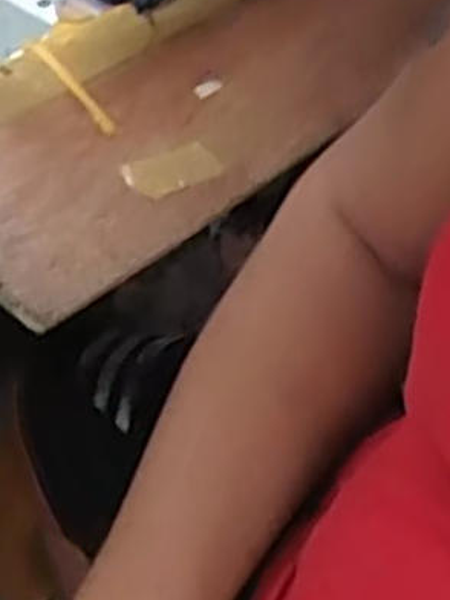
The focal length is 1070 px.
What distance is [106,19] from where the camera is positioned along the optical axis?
1.980 ft

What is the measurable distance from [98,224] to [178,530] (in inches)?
5.99

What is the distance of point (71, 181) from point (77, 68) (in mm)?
82

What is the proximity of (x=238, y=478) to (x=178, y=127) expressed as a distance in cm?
20.1

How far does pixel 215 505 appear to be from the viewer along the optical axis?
0.447 metres

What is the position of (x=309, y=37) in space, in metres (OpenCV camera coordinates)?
(0.050, -0.156, 0.631)

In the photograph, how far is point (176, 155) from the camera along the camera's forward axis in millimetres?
549

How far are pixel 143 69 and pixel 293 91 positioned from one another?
85 mm

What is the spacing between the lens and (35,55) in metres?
0.570

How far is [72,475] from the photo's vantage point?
68.9 cm

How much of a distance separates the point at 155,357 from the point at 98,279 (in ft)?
0.732

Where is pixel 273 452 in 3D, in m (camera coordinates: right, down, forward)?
(0.020, 0.063, 0.450)

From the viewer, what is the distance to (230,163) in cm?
55.2

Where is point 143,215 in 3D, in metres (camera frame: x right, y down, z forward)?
(-0.040, -0.042, 0.519)

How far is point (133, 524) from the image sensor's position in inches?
17.79

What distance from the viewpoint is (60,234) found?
503mm

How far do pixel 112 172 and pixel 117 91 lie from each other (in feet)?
0.200

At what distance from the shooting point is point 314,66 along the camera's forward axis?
0.614m
